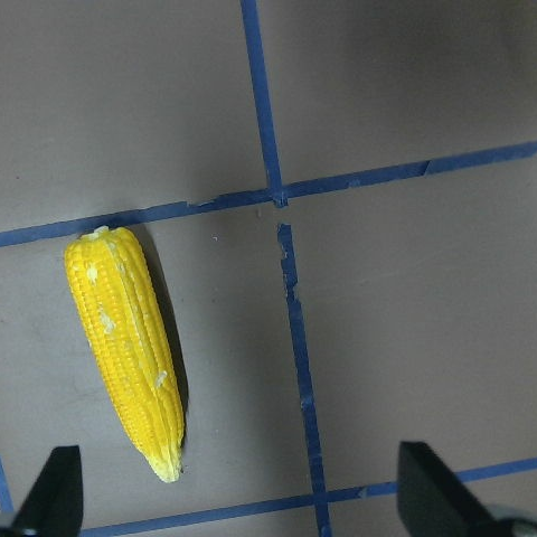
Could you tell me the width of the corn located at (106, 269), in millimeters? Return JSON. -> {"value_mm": 48}
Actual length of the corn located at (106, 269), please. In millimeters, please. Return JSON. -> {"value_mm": 185}
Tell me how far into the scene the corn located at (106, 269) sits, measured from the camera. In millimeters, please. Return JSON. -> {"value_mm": 319}
